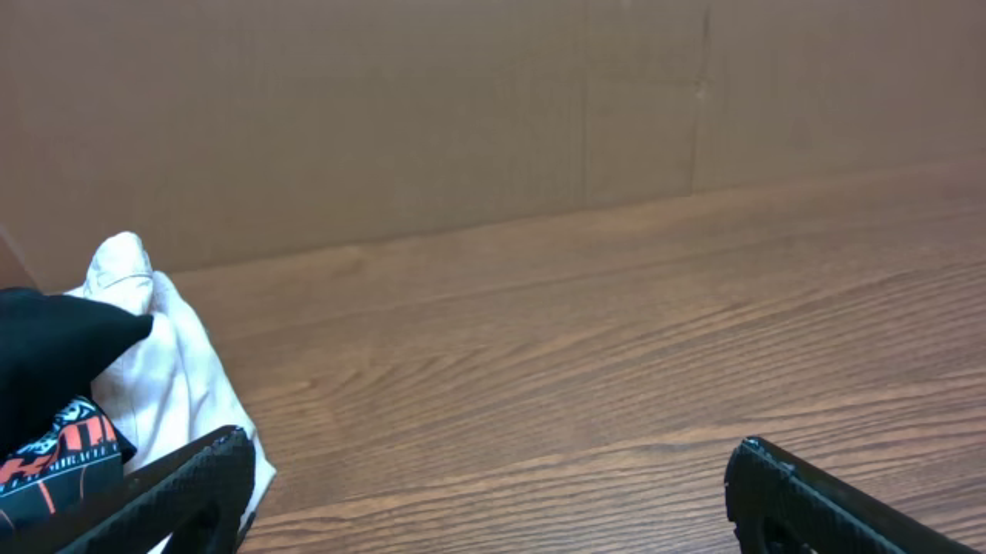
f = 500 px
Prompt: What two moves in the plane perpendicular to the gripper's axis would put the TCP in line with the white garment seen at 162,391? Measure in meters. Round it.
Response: Left 0.20 meters and down 0.12 meters.

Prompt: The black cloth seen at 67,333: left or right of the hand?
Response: Left.

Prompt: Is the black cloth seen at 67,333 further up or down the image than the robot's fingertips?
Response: Up.

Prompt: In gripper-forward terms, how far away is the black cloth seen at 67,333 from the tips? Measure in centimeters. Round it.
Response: 13 centimeters.

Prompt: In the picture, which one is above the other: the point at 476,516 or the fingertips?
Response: The fingertips.

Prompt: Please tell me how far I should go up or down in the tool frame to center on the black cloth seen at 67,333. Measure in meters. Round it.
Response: Down 0.06 meters.

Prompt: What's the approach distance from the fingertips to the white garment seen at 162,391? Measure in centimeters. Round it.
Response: 17 centimeters.

